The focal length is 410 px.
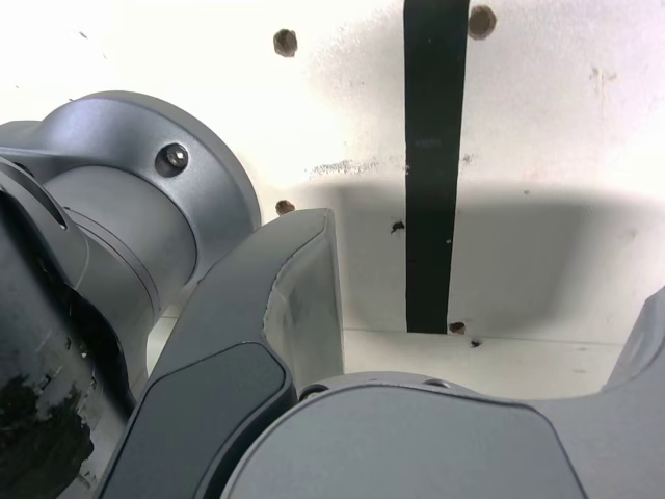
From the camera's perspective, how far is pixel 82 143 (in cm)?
15.4

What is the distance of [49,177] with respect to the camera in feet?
0.508

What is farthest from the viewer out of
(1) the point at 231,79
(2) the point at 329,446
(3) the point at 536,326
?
(3) the point at 536,326

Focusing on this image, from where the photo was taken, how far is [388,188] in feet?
0.544

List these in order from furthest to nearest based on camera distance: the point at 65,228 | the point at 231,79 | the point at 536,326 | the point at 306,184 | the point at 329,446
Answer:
the point at 536,326 > the point at 306,184 > the point at 231,79 > the point at 65,228 > the point at 329,446

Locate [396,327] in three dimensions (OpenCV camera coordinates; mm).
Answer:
(35, 40, 210)

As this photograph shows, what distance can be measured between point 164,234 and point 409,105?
0.102 metres

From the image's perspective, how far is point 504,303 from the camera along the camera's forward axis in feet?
0.620

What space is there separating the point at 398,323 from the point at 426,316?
0.015 m

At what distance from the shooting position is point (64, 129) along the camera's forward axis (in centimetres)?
15.6

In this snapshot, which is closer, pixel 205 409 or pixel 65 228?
pixel 205 409

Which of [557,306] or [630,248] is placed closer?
[630,248]

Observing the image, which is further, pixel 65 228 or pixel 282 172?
pixel 282 172

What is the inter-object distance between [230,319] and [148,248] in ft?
0.260

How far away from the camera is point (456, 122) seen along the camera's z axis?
146 mm

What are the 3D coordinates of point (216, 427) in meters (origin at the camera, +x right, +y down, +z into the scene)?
(-0.017, 0.027, 0.062)

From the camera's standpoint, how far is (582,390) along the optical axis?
0.214 metres

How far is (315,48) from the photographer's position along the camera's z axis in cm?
14.0

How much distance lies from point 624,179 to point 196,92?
163mm

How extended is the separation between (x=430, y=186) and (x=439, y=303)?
0.205ft

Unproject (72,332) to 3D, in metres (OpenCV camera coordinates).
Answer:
(-0.073, 0.023, 0.114)

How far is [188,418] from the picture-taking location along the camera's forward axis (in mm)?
64

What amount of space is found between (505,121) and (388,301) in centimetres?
9.8
